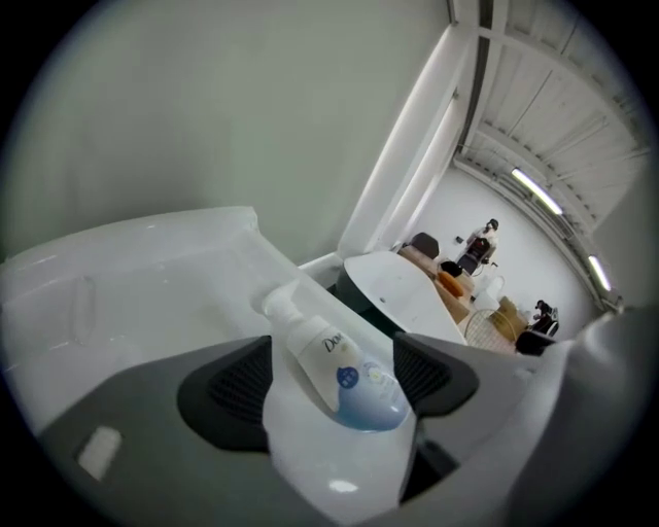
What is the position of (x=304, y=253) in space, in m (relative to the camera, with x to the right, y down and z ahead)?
(-0.141, -0.036, 0.788)

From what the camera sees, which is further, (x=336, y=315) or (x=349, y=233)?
(x=349, y=233)

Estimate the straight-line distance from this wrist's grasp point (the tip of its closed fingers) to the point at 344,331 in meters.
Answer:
0.071

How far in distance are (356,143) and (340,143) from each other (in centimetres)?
12.1

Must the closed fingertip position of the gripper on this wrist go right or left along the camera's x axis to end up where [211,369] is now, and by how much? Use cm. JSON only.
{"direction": "left", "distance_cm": 5.1}

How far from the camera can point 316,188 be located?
576 millimetres

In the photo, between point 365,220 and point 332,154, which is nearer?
point 332,154

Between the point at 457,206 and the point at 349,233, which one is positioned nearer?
the point at 349,233

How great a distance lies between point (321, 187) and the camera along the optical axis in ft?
1.961

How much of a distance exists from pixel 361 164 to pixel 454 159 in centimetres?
356.1

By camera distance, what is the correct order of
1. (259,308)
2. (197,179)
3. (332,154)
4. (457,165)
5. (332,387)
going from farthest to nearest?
(457,165), (332,154), (197,179), (259,308), (332,387)

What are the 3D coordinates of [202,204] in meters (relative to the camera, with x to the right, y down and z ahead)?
(-0.299, -0.131, 0.284)

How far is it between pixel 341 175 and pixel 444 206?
3.755 metres

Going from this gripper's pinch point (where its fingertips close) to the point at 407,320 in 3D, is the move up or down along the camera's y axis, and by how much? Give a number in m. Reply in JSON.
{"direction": "down", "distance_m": 0.436}

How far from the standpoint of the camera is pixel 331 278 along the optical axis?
89.0cm

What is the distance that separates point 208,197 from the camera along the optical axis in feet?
0.944

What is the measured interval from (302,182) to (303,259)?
0.418 metres

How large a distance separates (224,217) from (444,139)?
7.261 feet

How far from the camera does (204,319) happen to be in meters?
0.127

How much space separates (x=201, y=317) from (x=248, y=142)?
0.377 m

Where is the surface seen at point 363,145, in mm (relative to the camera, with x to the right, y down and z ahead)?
(153, -545, 624)

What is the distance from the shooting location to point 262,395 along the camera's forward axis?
6.4 centimetres

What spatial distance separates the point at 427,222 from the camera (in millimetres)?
3409

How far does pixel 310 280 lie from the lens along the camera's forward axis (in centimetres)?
22.1

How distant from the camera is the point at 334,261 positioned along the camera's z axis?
3.368ft

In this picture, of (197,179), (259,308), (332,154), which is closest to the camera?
(259,308)

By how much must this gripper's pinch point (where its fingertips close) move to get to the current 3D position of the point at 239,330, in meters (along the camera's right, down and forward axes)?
(-0.104, 0.020, 0.030)
